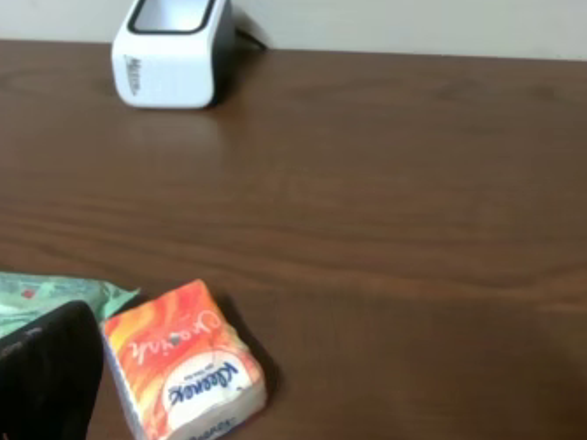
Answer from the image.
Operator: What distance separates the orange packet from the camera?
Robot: approx. 238 millimeters
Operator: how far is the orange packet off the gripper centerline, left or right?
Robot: left 81 millimeters
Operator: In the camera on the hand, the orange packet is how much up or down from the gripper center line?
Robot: down 117 millimeters
